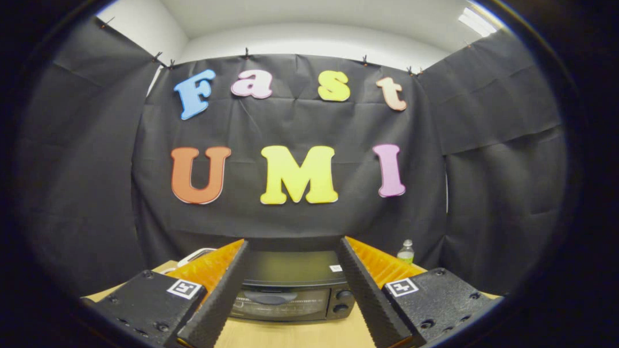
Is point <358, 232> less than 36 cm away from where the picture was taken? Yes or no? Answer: no
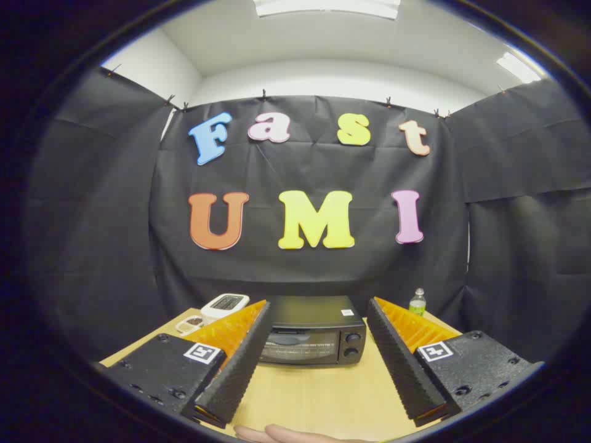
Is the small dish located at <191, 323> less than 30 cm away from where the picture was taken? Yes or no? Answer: no
